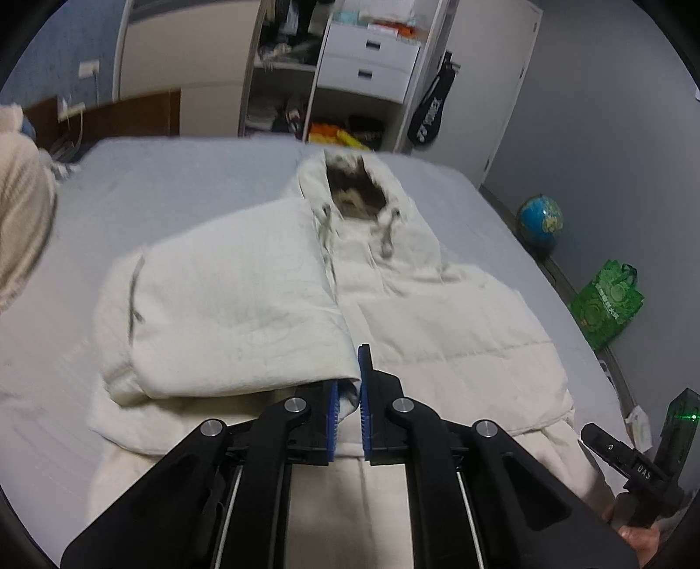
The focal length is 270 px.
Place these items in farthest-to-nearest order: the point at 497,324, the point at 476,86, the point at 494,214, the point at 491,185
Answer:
the point at 491,185
the point at 476,86
the point at 494,214
the point at 497,324

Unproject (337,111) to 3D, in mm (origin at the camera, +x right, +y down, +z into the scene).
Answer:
(-89, -1228, 1576)

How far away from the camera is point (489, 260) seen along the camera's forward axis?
49.9 cm

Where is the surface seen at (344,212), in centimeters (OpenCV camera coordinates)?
(-0.7, -10.6, 36.3)

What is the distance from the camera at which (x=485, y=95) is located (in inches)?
57.64

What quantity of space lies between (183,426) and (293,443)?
0.135 meters

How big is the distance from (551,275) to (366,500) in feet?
5.594

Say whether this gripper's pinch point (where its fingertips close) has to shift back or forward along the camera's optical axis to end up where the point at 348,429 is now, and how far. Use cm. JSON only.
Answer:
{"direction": "forward", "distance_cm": 6.8}

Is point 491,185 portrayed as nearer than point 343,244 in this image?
No

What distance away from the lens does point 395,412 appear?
0.071 metres

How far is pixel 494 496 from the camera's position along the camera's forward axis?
0.040 meters

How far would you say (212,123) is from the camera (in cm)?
108.8

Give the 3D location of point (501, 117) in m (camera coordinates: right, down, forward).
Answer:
(1.231, -1.400, 1.604)

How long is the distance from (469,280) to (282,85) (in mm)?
1702

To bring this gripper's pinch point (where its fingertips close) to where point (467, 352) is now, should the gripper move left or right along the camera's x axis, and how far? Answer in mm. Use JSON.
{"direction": "right", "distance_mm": 123}

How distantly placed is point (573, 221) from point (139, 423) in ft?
6.399

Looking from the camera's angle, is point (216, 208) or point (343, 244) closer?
point (343, 244)

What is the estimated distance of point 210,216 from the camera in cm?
41.9

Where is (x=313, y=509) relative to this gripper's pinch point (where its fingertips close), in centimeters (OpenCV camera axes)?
(-2.6, 12.2, 1.3)

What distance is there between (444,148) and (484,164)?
1.488 ft

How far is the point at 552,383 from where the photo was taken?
0.239 m

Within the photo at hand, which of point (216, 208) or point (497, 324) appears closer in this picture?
point (497, 324)

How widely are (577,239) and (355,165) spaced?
1591 mm

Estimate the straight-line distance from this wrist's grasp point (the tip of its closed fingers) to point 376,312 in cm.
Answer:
16.0

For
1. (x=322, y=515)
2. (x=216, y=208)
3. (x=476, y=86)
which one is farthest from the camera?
(x=476, y=86)

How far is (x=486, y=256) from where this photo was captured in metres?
0.509

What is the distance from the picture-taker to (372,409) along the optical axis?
0.246 ft
